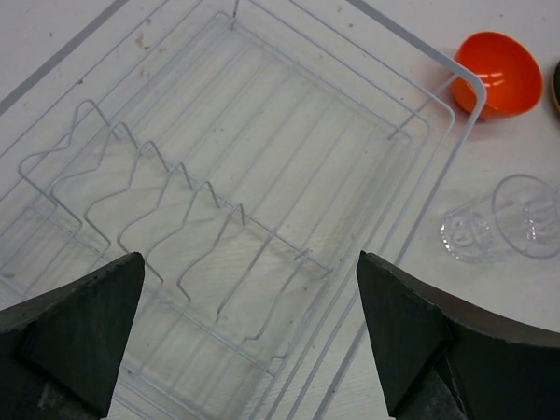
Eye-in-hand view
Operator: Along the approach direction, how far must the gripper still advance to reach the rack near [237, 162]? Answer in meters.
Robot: 0.23 m.
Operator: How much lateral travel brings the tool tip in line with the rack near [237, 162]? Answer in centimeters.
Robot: Left 2 cm.
